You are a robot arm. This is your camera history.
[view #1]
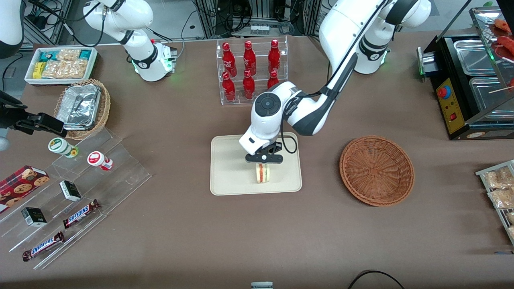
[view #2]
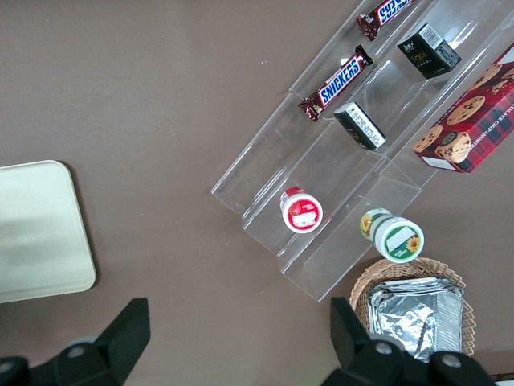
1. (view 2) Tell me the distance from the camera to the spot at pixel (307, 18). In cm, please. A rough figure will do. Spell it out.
fifty-five centimetres
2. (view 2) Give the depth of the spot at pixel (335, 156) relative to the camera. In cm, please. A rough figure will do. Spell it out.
fifty-nine centimetres
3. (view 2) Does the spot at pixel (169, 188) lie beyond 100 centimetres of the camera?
no
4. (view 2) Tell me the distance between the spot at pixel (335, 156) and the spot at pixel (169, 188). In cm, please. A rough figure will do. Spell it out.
thirty-one centimetres
